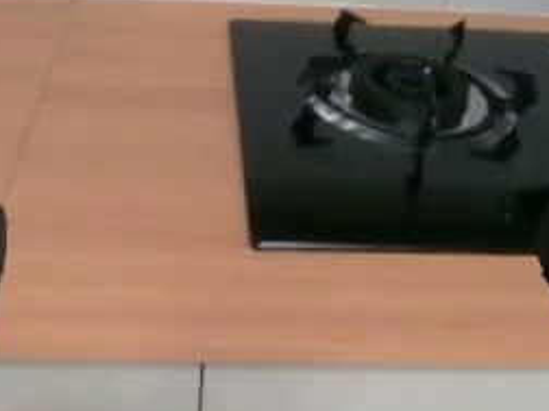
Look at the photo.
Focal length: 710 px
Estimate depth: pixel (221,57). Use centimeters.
Roughly 77.3 cm.
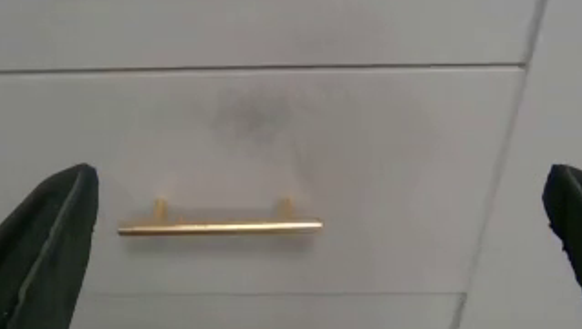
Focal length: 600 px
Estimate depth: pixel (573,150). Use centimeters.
Roughly 41.1 cm.
